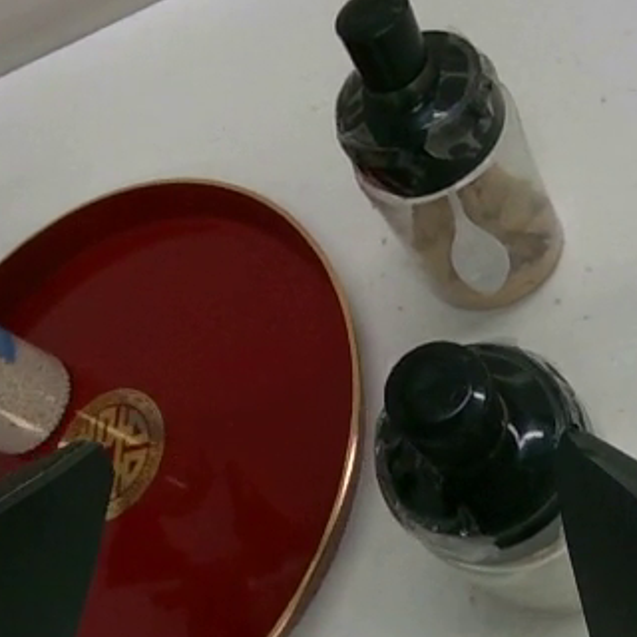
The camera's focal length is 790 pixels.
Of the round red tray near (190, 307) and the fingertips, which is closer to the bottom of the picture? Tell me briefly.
The fingertips are closer to the bottom edge than the round red tray near (190, 307).
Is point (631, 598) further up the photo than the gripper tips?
No.
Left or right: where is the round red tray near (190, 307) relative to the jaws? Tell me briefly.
I'd say left.
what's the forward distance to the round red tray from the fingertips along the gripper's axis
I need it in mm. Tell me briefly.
Still 208 mm.
